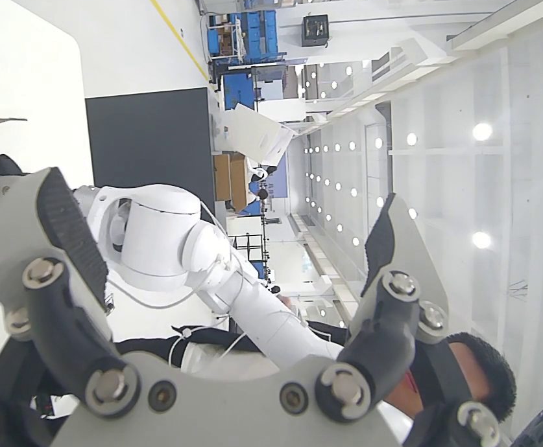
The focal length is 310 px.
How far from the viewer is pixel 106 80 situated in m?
2.010

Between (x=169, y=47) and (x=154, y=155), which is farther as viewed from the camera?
(x=169, y=47)

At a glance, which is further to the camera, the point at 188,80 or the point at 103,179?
the point at 188,80

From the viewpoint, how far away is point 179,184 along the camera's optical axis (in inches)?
50.76

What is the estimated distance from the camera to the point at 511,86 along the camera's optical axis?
368.4 cm

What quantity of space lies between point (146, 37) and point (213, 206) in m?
2.548

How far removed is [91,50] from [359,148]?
6.360 meters

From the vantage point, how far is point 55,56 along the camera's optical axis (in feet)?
1.825

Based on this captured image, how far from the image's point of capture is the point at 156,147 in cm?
124.4

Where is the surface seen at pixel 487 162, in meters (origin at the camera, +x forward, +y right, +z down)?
(4.324, 2.864, -0.816)

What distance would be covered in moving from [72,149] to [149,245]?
1.649 ft

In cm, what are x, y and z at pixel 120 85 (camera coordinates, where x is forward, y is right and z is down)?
(225.9, -122.3, -111.9)

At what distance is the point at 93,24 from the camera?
178.9cm

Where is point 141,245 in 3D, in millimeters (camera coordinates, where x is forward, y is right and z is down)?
(303, -130, 24)

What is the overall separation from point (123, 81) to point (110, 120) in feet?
4.678

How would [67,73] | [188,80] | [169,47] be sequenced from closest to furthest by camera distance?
[67,73] < [169,47] < [188,80]

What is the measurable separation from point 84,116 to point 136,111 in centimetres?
58.6

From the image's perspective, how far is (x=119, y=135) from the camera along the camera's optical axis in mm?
1218

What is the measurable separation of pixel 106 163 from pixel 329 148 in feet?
21.695

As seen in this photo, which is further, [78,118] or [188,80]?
[188,80]

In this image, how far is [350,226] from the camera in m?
7.670

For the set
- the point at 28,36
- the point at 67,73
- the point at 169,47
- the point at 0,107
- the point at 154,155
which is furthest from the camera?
the point at 169,47

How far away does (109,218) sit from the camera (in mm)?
306
